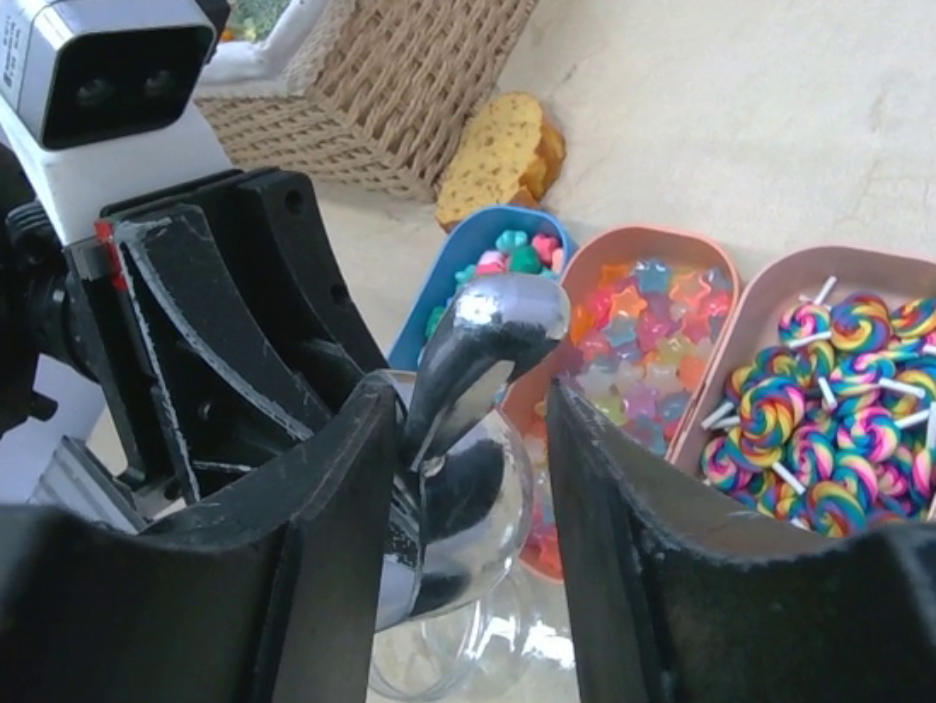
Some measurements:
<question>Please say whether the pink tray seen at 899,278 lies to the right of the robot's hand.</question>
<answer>Yes</answer>
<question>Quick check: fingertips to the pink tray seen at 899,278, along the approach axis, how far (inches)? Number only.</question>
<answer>4.7</answer>
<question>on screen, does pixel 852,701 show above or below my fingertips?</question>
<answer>Below</answer>
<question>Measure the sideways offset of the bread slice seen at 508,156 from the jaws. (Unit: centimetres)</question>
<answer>2.4 right</answer>
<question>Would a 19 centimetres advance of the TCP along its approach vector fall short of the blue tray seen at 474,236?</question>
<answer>Yes</answer>
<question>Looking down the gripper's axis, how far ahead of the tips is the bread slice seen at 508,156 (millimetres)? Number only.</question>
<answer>310</answer>
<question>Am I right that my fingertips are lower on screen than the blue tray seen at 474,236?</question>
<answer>Yes</answer>
